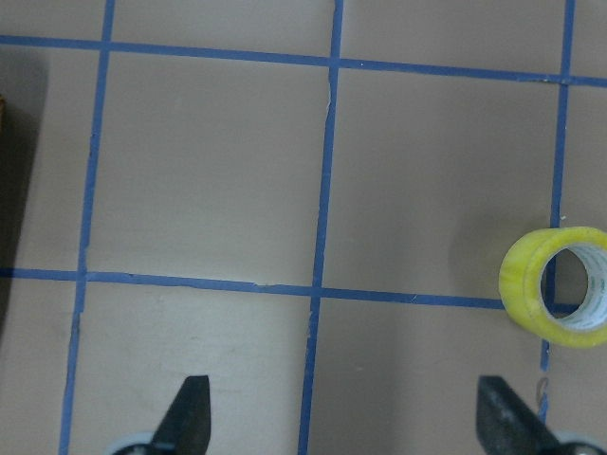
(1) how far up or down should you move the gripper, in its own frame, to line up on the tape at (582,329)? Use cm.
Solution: It's 6.4 cm down in the gripper's frame.
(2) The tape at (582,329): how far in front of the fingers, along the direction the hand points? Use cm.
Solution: About 24.6 cm, forward only.
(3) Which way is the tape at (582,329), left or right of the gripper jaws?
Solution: Pretty sure it's right.
